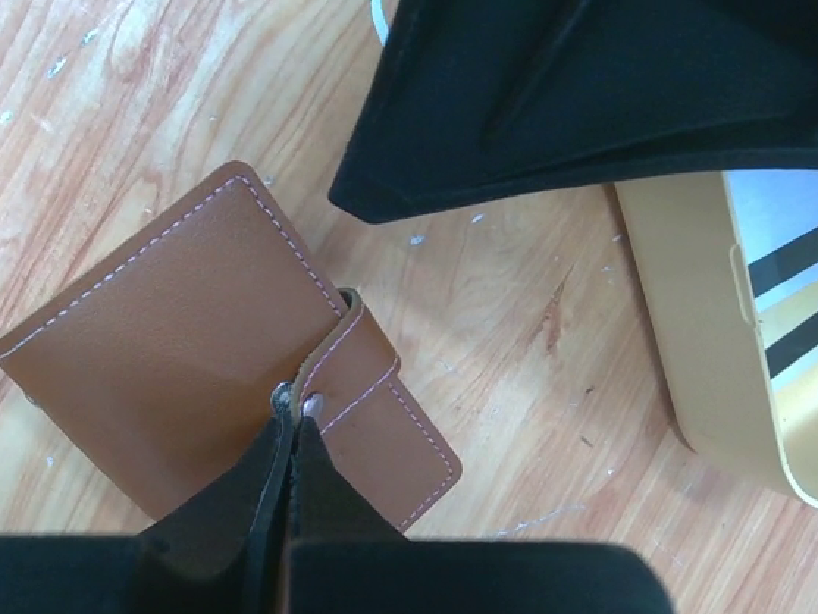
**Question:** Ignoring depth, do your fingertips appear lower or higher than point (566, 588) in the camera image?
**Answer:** higher

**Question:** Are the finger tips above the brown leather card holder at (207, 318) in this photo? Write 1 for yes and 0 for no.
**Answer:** 0

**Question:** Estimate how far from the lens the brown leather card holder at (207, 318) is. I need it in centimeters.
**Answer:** approx. 14.0 cm

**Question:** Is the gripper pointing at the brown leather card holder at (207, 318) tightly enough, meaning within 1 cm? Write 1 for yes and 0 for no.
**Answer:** 0

